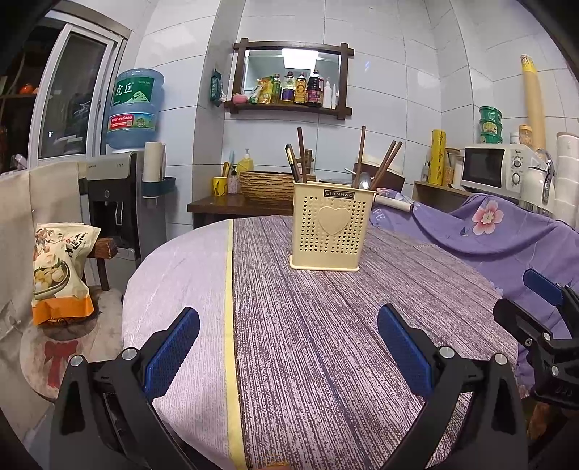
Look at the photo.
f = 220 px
Q1. Which would the camera see as farther away: the woven basket located at (x=264, y=186) or the beige perforated utensil holder?
A1. The woven basket.

Q2. I'd like to know the width of the beige perforated utensil holder. A rough figure will do.
A2. 13 cm.

